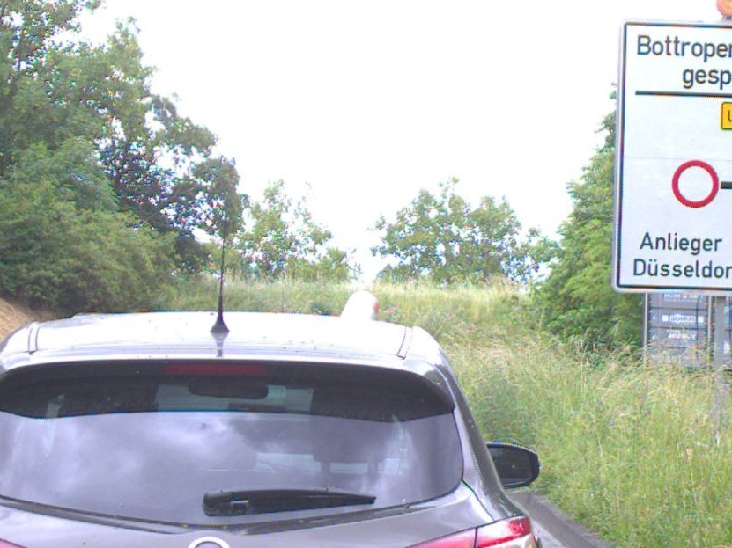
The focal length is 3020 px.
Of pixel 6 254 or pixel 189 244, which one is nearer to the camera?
pixel 6 254

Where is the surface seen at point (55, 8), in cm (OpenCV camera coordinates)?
(-807, -687, 7863)

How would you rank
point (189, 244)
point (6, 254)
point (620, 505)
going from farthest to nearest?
point (189, 244), point (6, 254), point (620, 505)

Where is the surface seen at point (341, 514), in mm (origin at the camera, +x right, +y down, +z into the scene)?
(-57, 556, 7013)

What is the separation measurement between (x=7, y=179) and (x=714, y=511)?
186ft

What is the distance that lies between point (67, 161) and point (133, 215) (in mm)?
2275

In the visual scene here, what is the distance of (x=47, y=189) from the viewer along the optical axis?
72.0 m

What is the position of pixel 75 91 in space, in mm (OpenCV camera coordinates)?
(-7289, -4535, 75945)

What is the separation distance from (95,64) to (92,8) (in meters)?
4.27

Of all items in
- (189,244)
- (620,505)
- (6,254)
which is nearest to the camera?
(620,505)

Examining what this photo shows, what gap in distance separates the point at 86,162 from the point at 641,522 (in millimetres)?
56368

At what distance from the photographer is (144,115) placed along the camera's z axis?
80.0 m

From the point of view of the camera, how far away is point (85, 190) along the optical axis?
73.9 meters

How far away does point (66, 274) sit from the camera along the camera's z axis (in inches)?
2812

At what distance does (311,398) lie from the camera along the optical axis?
24.1 ft

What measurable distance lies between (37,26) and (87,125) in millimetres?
3611

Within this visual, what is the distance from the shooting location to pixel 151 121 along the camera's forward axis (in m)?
80.2

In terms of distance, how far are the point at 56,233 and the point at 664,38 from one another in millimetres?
50230

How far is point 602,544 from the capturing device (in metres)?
19.6

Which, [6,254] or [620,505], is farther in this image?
[6,254]

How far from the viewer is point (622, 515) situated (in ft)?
63.4

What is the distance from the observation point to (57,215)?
71.6m
